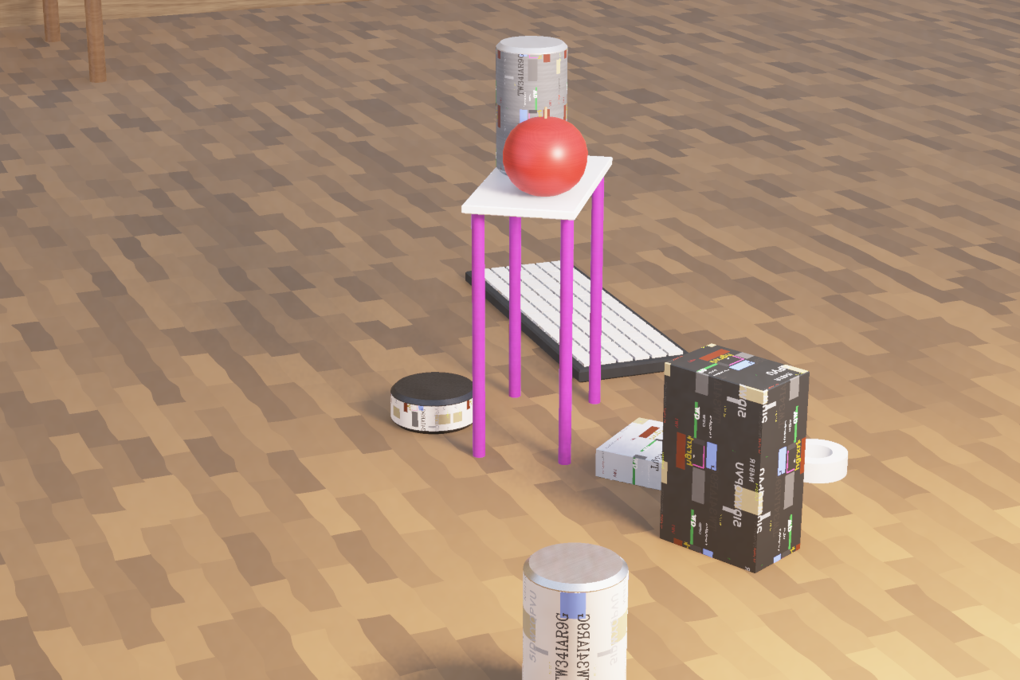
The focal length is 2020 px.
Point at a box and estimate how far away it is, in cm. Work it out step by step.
Pixel: (733, 456)
Opposite edges: (726, 562), (738, 351)
Size in pixels = sqrt((738 - 726)^2 + (562 - 351)^2) = 211 px
True size: about 17.5 cm
Depth = focal length * true size / size in pixels = 2020 * 17.5 / 211 = 167.5 cm
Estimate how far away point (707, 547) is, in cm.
167.6
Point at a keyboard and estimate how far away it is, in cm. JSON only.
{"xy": [620, 322], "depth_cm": 218.6}
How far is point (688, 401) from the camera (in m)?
1.650
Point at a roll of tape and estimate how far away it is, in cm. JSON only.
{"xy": [824, 461], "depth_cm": 182.0}
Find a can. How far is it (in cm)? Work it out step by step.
Pixel: (432, 403)
Opposite edges: (390, 402), (472, 402)
Size in pixels = 472 - 390 = 82 px
True size: about 7.8 cm
Depth = focal length * true size / size in pixels = 2020 * 7.8 / 82 = 192.1 cm
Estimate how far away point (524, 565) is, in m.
1.418
